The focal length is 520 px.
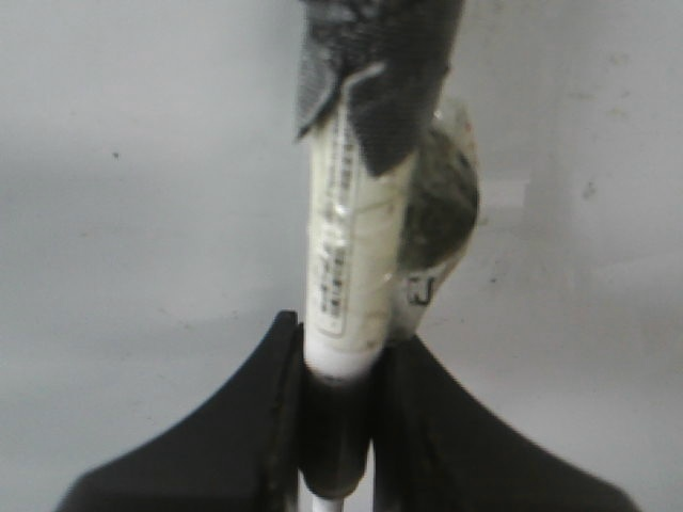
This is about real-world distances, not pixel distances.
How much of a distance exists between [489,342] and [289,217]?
0.218ft

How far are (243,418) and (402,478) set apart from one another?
0.079ft

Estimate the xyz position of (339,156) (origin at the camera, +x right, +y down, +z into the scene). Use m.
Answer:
(0.000, -0.011, 0.075)

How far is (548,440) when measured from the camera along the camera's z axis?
0.565ft

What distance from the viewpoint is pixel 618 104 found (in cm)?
11.1

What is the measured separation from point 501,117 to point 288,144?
0.046 metres

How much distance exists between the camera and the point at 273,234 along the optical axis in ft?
0.408

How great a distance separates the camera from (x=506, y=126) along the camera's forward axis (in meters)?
0.114

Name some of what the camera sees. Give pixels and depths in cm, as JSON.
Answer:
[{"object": "white marker", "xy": [347, 268], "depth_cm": 8.5}]

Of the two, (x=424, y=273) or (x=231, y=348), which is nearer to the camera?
(x=424, y=273)

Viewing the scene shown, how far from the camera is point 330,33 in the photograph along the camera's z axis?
6.8cm

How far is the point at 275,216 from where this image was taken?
12.2 centimetres

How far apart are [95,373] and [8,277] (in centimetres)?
3.5

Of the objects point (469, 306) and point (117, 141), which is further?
point (469, 306)

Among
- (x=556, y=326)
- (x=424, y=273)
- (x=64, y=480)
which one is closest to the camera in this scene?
(x=424, y=273)

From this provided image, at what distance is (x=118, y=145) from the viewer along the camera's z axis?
11.3cm

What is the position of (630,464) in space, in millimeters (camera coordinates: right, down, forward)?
(100, 81, 183)

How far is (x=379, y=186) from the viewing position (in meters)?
0.077
